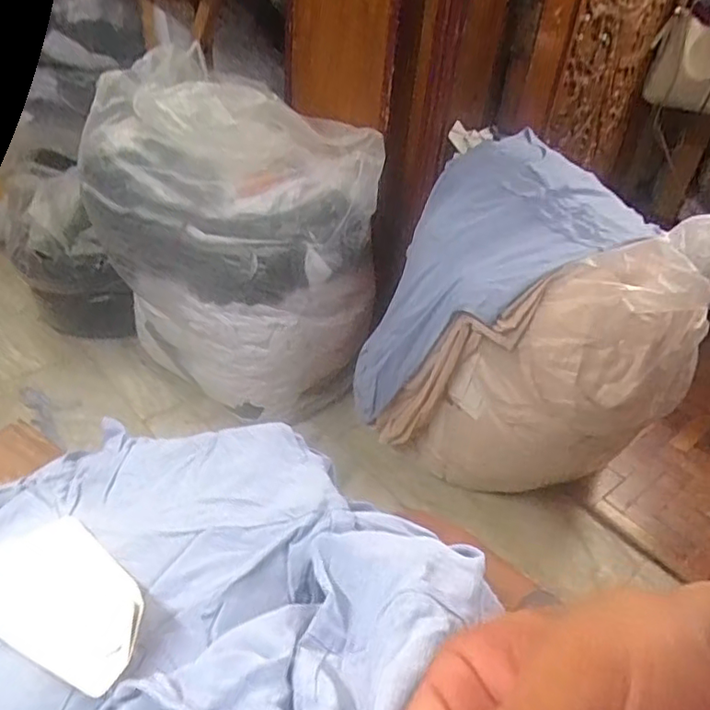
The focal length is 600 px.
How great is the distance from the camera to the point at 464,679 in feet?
0.641

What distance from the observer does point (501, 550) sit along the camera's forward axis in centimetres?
113.0

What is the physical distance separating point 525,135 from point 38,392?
3.733 ft

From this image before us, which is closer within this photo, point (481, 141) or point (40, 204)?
point (481, 141)

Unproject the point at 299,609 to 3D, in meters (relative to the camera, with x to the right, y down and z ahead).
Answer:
(-0.028, 0.129, 0.301)

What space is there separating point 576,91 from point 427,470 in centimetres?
88.0

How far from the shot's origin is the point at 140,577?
1.087 feet

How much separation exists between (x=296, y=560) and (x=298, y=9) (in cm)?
108.8

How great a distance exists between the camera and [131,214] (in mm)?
1105

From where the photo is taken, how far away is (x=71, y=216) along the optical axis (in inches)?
49.87

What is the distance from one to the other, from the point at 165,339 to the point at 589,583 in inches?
38.68

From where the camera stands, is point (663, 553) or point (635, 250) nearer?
point (635, 250)

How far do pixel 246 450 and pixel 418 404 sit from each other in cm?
71.9

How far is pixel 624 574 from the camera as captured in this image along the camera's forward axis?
113.3 cm

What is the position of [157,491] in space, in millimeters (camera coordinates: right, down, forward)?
(-131, 91, 396)

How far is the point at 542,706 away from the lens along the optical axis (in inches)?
6.46

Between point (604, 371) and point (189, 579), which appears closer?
point (189, 579)

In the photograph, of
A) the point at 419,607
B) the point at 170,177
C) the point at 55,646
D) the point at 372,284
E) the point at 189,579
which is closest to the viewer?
the point at 419,607

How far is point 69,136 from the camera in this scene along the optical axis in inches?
57.64

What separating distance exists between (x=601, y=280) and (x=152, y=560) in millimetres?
791

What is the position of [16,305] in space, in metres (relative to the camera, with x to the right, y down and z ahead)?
(-0.858, -0.125, 1.510)

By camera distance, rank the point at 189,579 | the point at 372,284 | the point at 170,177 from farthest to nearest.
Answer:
1. the point at 372,284
2. the point at 170,177
3. the point at 189,579

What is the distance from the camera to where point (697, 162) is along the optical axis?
217.8 centimetres
